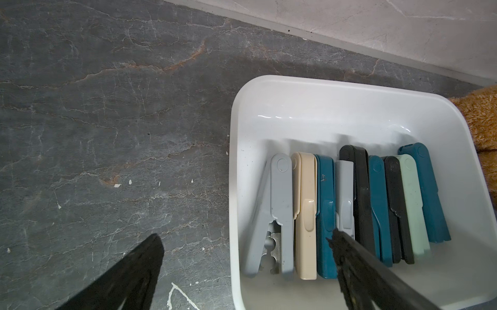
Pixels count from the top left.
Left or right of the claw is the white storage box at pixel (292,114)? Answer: right
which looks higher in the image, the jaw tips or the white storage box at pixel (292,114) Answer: the white storage box at pixel (292,114)
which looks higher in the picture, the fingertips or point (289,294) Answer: the fingertips
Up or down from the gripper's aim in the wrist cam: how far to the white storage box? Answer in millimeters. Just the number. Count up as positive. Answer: +11
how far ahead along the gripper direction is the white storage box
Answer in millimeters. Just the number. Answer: 199
